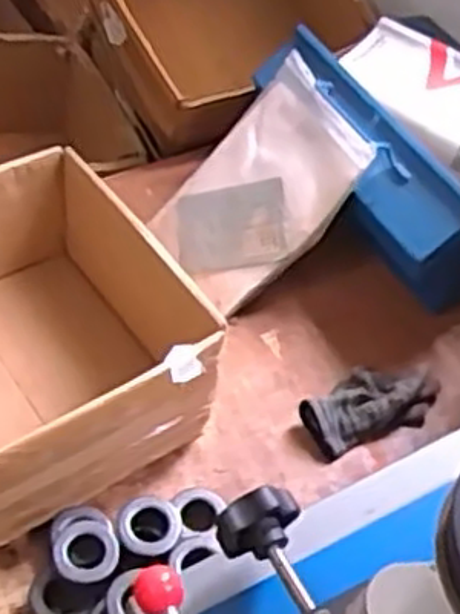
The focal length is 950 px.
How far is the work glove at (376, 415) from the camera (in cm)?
105.6
